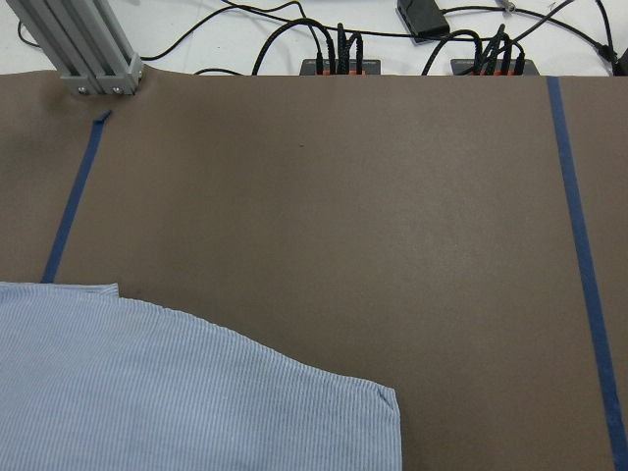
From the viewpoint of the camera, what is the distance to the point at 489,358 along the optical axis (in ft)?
0.988

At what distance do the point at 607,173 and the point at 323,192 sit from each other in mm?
224

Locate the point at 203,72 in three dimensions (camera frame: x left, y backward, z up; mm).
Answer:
(141, -575, 205)

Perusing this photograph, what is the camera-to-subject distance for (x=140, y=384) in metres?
0.304

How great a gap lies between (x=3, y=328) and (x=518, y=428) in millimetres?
360

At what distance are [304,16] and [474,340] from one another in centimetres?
48.3

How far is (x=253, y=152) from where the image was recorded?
38.6cm

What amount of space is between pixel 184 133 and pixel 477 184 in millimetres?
251

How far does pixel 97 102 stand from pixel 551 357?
0.427m

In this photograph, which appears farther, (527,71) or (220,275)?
(527,71)

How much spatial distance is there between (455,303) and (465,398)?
63 mm

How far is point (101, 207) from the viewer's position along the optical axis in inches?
14.57

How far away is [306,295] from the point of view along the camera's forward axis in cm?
32.8

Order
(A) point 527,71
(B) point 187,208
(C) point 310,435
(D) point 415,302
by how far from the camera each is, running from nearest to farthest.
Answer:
(C) point 310,435 < (D) point 415,302 < (B) point 187,208 < (A) point 527,71

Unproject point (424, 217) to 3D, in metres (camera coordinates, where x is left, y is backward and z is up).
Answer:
(-0.084, -0.349, 0.013)

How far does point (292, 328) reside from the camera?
31.8 cm

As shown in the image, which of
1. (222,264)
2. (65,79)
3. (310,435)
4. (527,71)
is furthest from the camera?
(527,71)

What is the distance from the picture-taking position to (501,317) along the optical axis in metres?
0.313

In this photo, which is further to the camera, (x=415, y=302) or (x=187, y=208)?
(x=187, y=208)

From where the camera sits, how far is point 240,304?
0.328 meters

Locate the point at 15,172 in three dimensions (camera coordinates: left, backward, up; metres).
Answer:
(0.260, -0.391, 0.054)

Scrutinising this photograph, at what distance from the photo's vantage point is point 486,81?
40.4 cm

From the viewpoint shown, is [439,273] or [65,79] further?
[65,79]
